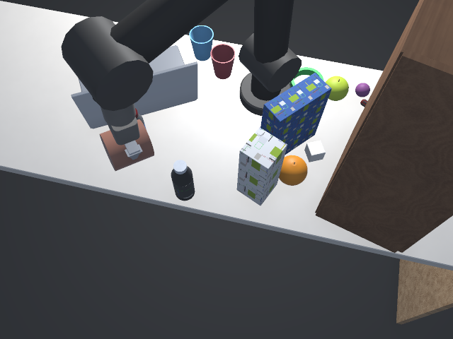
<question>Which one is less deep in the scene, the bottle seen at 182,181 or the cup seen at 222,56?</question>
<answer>bottle</answer>
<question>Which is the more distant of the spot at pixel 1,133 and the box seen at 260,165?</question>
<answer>spot at pixel 1,133</answer>
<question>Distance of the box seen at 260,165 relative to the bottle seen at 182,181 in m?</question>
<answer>0.192</answer>
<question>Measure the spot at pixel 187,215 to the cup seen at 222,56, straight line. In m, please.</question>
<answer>0.810</answer>
